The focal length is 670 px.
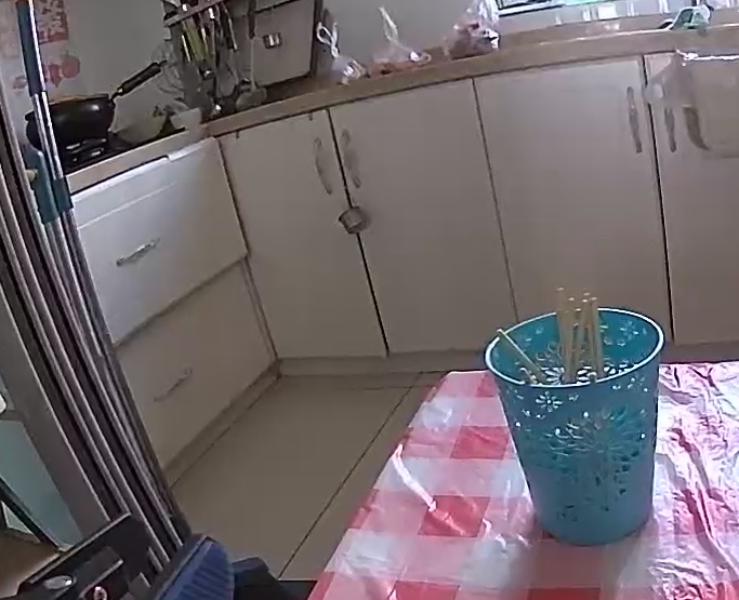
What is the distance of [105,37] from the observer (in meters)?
2.040

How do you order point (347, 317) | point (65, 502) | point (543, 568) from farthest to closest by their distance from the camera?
point (347, 317) → point (65, 502) → point (543, 568)

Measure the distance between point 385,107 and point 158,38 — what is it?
3.678ft

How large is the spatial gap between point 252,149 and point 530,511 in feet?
4.460

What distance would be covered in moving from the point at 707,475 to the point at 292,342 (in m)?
1.490

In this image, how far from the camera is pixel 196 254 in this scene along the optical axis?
1.645 m

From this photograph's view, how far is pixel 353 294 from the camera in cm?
175.1

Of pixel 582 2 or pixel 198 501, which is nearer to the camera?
pixel 198 501

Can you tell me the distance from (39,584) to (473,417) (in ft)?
1.989

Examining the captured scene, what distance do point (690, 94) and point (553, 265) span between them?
528 mm

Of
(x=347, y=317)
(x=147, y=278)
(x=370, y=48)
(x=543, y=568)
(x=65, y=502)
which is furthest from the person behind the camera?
(x=370, y=48)

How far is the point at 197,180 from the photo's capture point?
5.395 feet

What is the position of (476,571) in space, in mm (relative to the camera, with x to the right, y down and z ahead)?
(81, 217, 496)

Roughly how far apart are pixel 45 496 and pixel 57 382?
0.172 m

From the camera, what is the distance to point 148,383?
150.0cm

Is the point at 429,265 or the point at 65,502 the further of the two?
the point at 429,265

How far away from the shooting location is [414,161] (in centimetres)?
152.8

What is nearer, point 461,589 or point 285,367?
point 461,589

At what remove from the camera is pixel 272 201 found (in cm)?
173.1

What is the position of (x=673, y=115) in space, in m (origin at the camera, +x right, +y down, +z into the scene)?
(0.602, -0.391, 1.221)

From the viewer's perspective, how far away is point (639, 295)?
4.643 ft

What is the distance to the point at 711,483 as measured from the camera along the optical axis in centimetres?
50.1

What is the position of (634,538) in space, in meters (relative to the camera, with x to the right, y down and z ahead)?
(0.206, 0.190, 0.474)
